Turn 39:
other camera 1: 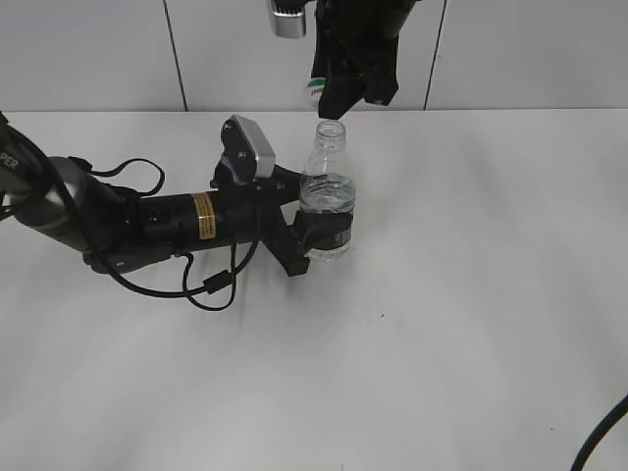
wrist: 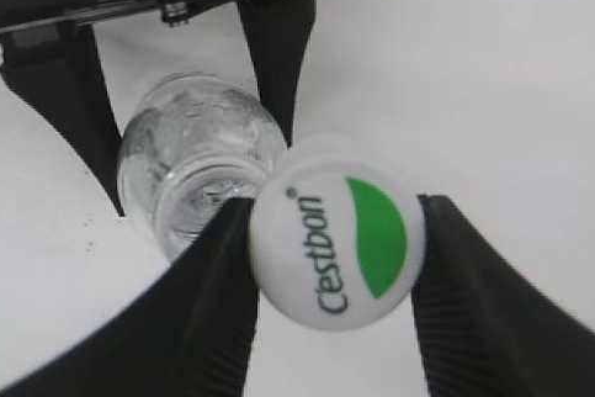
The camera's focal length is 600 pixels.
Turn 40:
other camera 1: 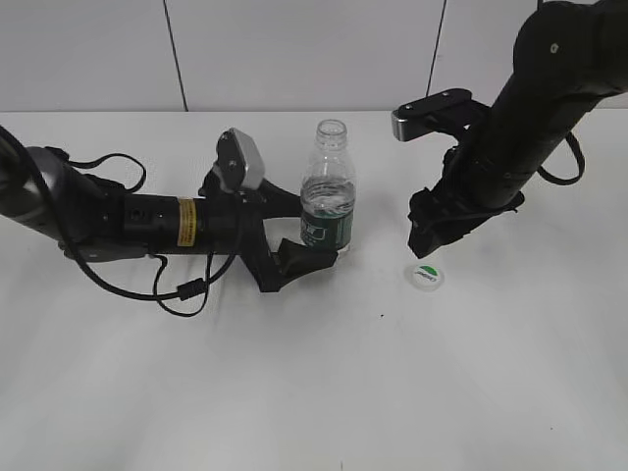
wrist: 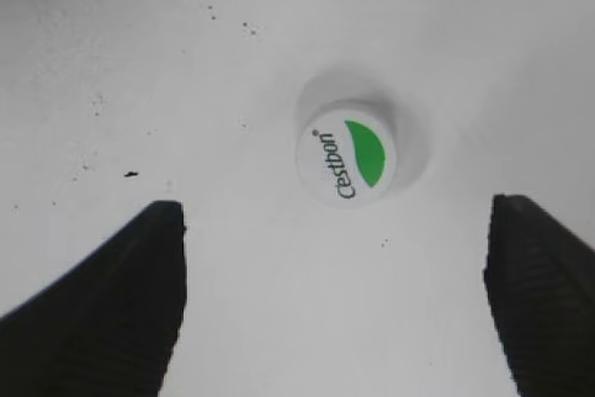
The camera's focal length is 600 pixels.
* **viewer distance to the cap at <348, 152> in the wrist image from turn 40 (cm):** 17.6
